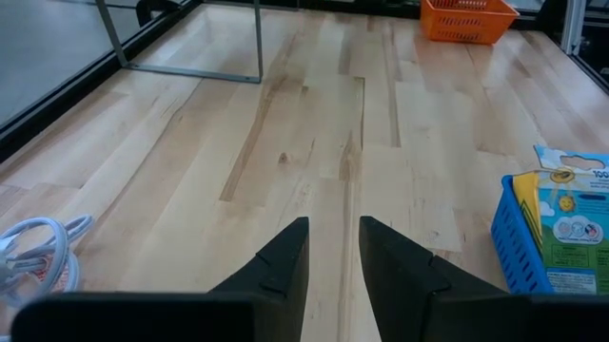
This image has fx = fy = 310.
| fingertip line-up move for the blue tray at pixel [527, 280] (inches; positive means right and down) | [+5, +3] |
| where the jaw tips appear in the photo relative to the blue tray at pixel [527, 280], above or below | above |
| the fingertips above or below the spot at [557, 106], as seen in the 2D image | below |
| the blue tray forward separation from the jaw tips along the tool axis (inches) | 3 |
